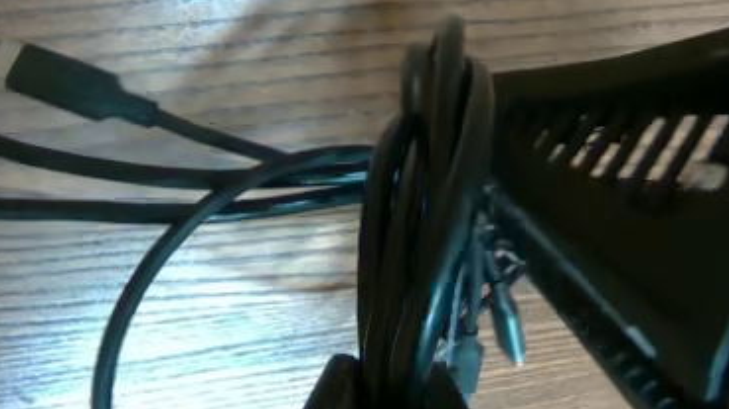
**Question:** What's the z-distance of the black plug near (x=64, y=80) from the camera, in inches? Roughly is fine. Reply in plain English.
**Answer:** In this image, the depth of the black plug near (x=64, y=80) is roughly 8 inches.

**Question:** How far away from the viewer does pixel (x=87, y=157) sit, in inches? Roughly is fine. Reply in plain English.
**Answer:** Pixel (x=87, y=157) sits 8 inches from the camera.

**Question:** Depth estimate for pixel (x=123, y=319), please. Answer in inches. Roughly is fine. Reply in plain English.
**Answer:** The depth at pixel (x=123, y=319) is 9 inches.

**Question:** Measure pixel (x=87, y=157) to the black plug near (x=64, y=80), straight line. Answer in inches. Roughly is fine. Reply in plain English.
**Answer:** The distance from pixel (x=87, y=157) to the black plug near (x=64, y=80) is 1 inch.

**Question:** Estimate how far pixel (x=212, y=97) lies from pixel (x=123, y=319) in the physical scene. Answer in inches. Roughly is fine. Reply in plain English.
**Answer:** From pixel (x=123, y=319) to pixel (x=212, y=97) it is 3 inches.

